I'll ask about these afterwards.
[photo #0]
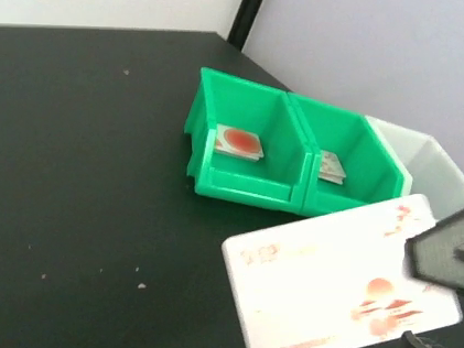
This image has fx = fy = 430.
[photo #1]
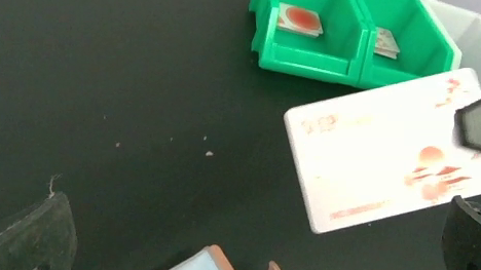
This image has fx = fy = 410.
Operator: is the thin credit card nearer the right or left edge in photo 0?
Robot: Right.
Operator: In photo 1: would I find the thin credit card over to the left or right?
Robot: Right.
